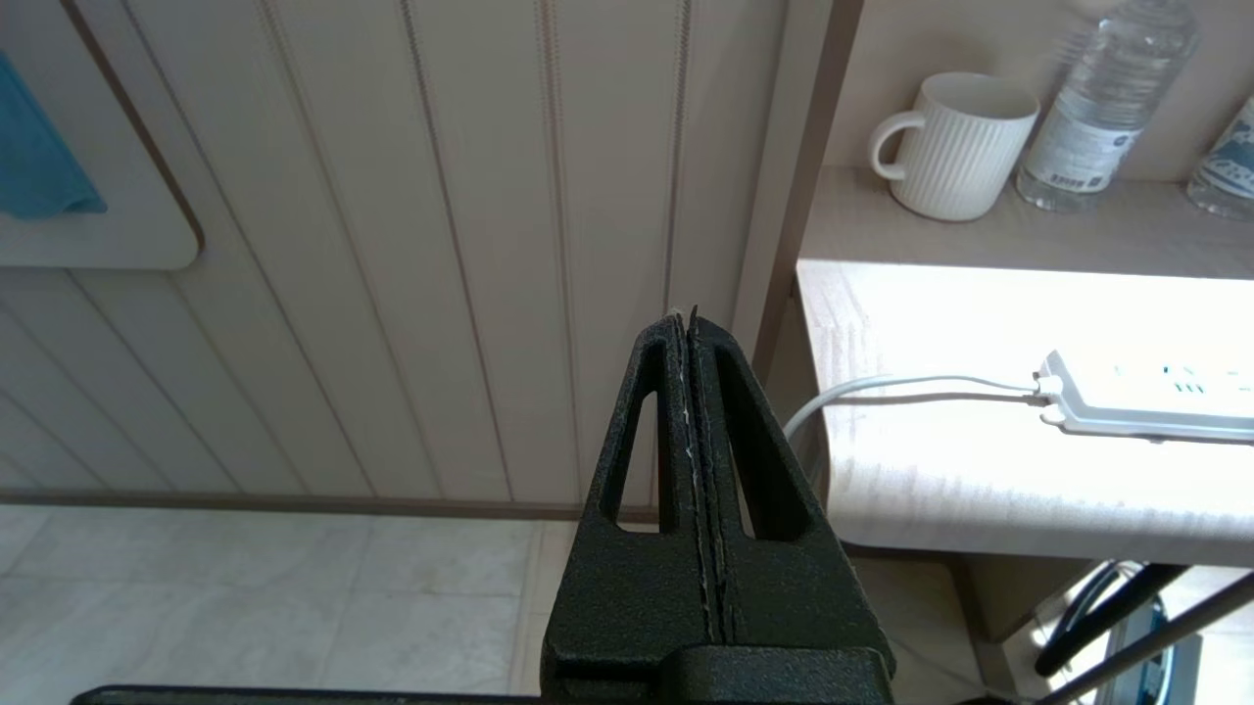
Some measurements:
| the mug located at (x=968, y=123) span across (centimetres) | 10.8 |
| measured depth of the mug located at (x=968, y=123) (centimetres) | 53.5 |
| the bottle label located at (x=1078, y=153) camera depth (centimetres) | 57.6 |
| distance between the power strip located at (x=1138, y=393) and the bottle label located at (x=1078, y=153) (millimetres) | 264 |
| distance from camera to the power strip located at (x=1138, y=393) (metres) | 0.422 |
